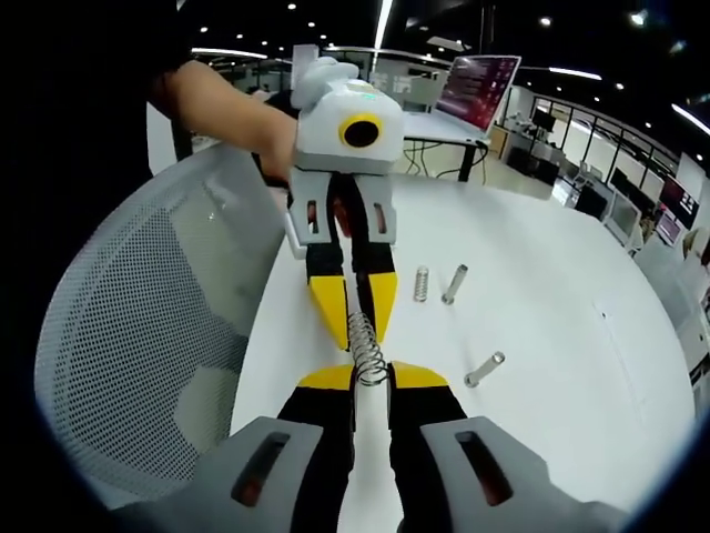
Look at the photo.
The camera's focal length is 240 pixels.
width across the spring at (x=371, y=366) (cm) = 1.5
distance camera to the spring at (x=371, y=366) (cm) = 11.8
